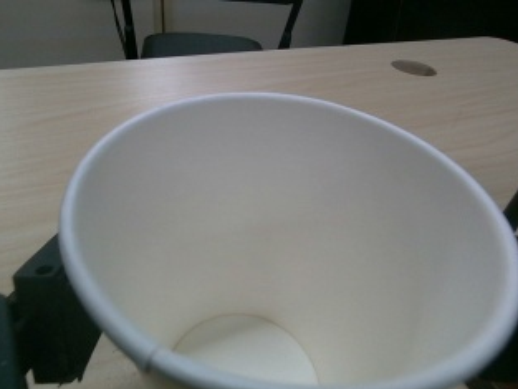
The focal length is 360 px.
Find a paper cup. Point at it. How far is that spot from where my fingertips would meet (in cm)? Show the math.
Where the fingertips would meet: at (258, 219), depth ≈ 11.2 cm
Paper cup: at (288, 249), depth ≈ 11.2 cm
Forward = object depth − fingertip depth = 11.2 − 11.2 = 0.0 cm
Right of the fingertips ≈ 1.0 cm
Down from the fingertips ≈ 0.9 cm
Straight-line distance = √(forward² + right² + down²) = √(0.0² + 1.0² + 0.9²) = 1.3 cm
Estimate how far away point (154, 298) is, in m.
0.098
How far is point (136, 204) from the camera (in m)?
0.086
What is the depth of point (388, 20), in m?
1.296
